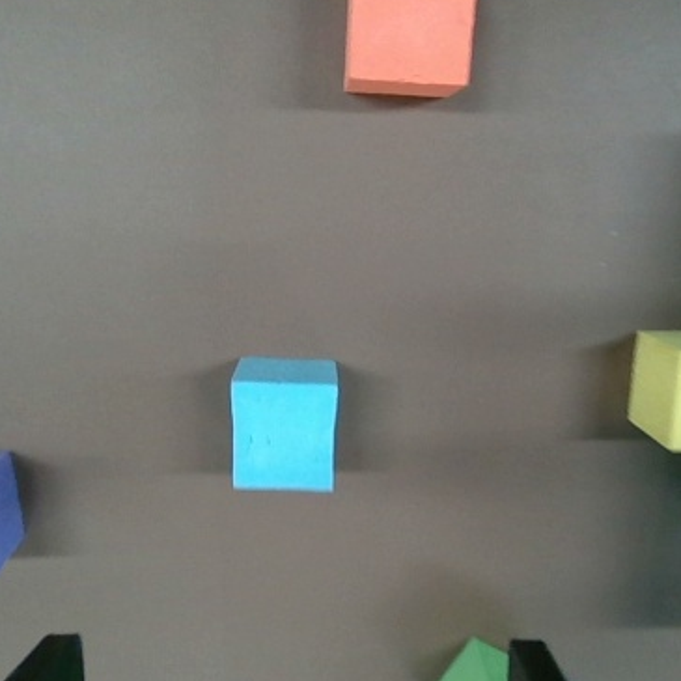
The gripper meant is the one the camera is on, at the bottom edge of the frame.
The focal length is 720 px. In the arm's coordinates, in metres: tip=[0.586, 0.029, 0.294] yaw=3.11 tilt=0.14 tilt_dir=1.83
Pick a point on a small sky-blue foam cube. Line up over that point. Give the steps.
Small sky-blue foam cube: pixel (284, 398)
Spot straight below the gripper: (307, 394)
Error right in the picture ≈ -0.012 m
Error up in the picture ≈ -0.002 m
Picture right, in the arm's axes = (cos(yaw), sin(yaw)) = (cos(3.11), sin(3.11)) = (-1.000, 0.032)
Picture up, in the arm's axes = (-sin(yaw), cos(yaw)) = (-0.032, -1.000)
Move = error right * picture right + error up * picture up = -0.012 * (-1.000, 0.032) + (-0.002) * (-0.032, -1.000) = (0.012, 0.002) m
New position = tip + move = (0.586, 0.029) + (0.012, 0.002) = (0.598, 0.031) m
Distance to move = sqrt(0.012^2 + 0.002^2) = 0.012 m
Lined up before moving (within 0.02 m)? 0.012 < 0.02, so yes
